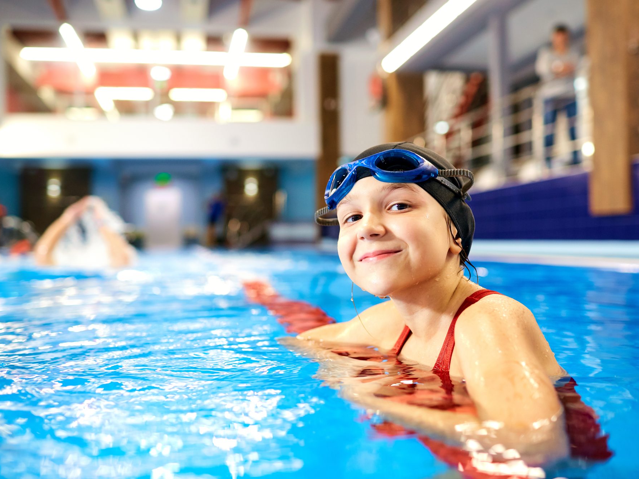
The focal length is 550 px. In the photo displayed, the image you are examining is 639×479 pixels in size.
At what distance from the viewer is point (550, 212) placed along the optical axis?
24.4 feet

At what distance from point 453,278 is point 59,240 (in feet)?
24.9

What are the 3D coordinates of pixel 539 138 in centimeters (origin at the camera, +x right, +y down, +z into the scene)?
(310, -142, 773)

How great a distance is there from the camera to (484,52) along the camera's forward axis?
11468mm

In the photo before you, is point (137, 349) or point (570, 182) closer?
point (137, 349)

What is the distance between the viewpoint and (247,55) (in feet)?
55.4

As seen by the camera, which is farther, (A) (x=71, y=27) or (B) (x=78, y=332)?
(A) (x=71, y=27)

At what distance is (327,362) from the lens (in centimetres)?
177

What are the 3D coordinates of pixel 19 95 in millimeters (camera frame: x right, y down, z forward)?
(-8923, -4275, 16243)

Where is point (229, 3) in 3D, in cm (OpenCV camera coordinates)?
(-264, -692, 1605)

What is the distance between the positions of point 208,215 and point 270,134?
12.2ft

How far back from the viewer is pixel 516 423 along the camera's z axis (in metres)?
1.02

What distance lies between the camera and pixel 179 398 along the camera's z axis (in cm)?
144

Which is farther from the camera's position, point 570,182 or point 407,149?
point 570,182

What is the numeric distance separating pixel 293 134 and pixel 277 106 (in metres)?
1.51

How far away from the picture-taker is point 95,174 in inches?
785

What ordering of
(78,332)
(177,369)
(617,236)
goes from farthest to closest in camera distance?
1. (617,236)
2. (78,332)
3. (177,369)

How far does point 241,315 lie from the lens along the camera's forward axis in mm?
3197

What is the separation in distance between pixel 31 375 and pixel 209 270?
566 cm

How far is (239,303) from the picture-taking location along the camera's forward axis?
380cm

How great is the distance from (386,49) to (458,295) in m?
10.8

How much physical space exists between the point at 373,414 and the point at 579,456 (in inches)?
16.7

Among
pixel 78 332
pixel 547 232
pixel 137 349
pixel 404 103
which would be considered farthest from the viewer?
pixel 404 103
